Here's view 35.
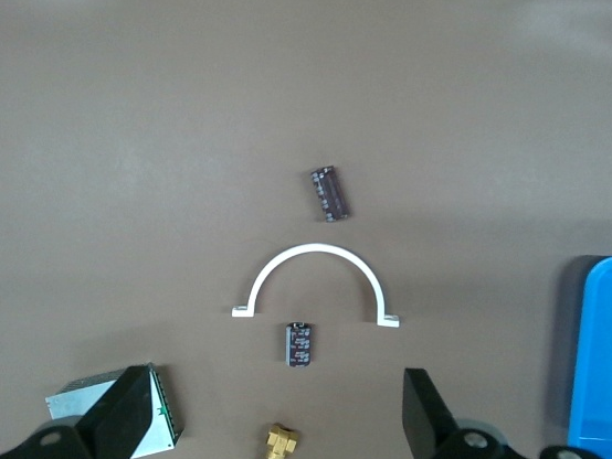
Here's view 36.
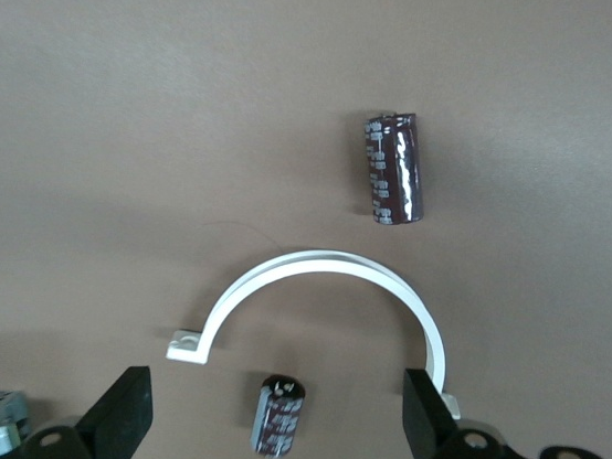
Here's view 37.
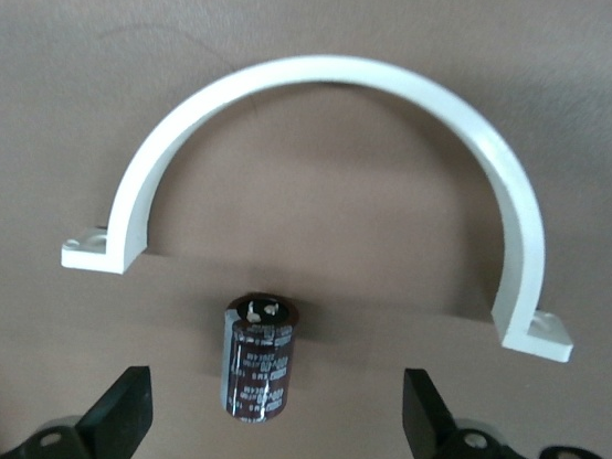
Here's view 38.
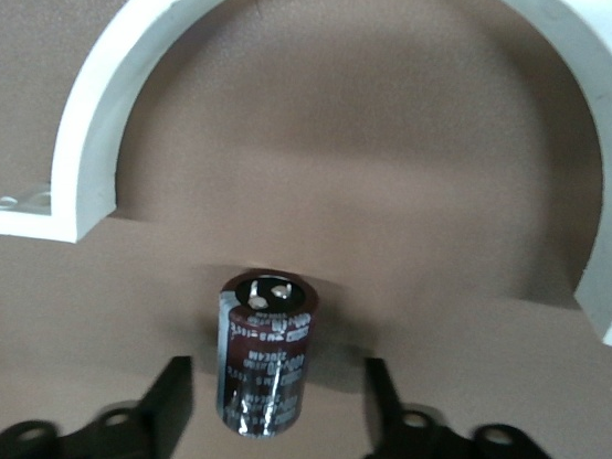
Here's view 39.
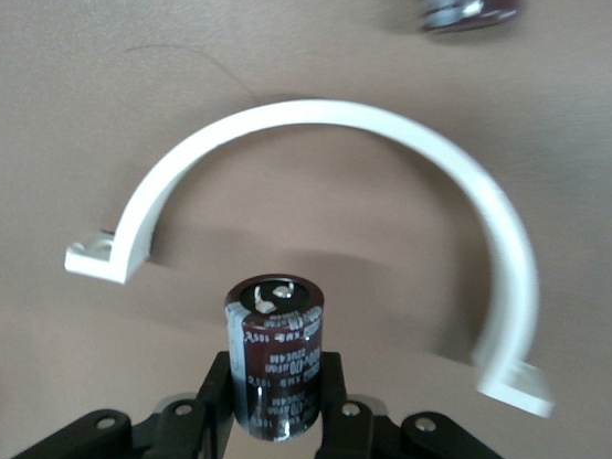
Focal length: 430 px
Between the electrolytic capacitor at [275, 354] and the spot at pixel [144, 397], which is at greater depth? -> spot at pixel [144, 397]
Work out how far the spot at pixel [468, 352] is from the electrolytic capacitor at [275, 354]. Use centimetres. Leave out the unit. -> 10.7
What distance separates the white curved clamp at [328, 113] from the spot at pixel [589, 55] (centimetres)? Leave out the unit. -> 9.3
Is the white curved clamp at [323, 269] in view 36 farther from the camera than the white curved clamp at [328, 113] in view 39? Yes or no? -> Yes.
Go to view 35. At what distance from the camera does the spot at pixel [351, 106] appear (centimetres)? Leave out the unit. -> 51.1
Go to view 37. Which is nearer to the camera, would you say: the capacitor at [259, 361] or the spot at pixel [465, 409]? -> capacitor at [259, 361]
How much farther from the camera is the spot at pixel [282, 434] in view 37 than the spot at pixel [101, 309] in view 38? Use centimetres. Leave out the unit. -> 6.1
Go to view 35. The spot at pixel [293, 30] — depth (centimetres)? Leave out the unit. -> 50.3
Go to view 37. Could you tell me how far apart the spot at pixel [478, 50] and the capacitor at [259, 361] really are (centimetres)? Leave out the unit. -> 14.1
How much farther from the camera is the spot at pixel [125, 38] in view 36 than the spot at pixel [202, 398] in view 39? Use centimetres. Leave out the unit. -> 12.3
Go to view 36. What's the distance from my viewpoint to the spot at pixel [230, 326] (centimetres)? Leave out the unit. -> 29.5
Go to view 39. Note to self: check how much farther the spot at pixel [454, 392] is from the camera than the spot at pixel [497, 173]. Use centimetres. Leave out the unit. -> 3.5
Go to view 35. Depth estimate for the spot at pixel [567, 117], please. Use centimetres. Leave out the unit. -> 51.4
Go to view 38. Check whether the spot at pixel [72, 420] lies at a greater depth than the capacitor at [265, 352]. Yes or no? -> Yes.
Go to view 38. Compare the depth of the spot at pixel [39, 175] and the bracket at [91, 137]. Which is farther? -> spot at pixel [39, 175]
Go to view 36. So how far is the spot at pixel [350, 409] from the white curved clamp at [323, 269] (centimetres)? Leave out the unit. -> 12.2
